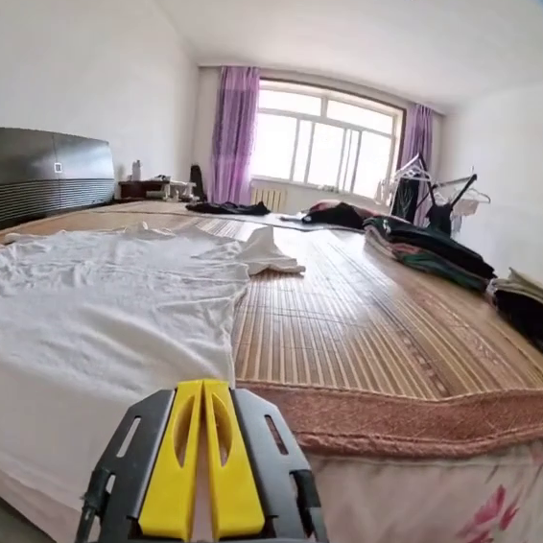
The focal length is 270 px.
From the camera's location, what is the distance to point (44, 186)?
1.449 metres

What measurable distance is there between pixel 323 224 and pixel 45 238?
125.1cm

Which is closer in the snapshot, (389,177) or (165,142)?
(165,142)

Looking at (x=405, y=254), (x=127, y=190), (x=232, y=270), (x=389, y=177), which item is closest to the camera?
(x=232, y=270)

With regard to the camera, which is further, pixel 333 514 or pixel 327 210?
pixel 327 210

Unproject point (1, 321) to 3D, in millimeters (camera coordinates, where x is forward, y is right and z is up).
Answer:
(213, -319, -36)

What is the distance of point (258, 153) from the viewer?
15.267 ft

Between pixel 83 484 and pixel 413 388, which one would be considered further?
pixel 413 388

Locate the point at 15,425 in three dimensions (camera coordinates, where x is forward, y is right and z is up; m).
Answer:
(0.126, -0.206, -0.113)

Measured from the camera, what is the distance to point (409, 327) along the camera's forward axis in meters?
0.367

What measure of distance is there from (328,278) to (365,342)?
0.906 ft

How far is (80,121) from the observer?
1.804 metres

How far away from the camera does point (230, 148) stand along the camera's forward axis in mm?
4365

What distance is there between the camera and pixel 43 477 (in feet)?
0.361

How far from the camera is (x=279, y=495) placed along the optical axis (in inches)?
2.12

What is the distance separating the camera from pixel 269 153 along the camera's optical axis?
4.660 metres

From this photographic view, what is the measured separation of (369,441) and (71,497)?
8.93 inches

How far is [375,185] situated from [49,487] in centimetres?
541.0

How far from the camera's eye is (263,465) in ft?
0.208

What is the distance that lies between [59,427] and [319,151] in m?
5.150

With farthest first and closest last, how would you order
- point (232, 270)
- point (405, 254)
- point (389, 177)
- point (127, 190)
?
point (389, 177)
point (127, 190)
point (405, 254)
point (232, 270)

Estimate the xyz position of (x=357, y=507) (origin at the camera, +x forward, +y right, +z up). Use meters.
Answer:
(0.125, 0.065, -0.139)

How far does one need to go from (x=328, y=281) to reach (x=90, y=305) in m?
0.436
